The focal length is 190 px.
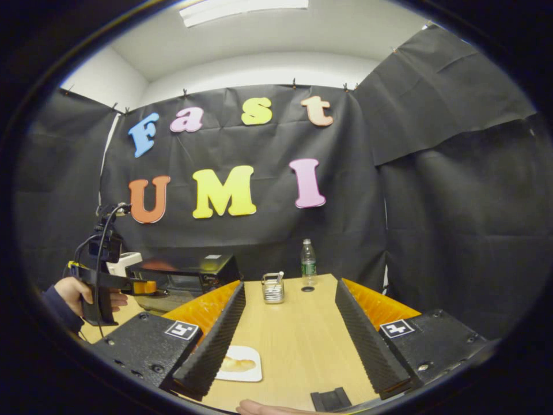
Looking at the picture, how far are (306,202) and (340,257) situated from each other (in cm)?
38.7

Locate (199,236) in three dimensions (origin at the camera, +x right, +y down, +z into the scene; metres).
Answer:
(-0.423, 0.176, 0.928)

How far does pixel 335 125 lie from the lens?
39.52 inches

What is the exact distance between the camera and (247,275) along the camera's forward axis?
91.1cm

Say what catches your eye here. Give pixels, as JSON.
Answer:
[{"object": "white square plate", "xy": [249, 374]}]

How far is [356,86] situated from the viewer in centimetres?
100.0

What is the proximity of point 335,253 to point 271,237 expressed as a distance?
354mm

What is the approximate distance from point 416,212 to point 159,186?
4.559ft

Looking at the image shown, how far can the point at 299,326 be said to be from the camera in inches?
16.19

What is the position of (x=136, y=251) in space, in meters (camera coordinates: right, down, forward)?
(-0.883, 0.297, 0.868)

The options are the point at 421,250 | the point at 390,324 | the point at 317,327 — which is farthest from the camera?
the point at 421,250

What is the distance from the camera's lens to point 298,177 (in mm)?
967

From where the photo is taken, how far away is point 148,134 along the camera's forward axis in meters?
0.965

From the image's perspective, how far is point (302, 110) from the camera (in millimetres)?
1034

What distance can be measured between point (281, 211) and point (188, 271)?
1.973ft

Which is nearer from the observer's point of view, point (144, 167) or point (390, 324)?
point (390, 324)

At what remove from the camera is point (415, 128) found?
60.5 cm

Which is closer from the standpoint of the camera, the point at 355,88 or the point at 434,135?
the point at 434,135
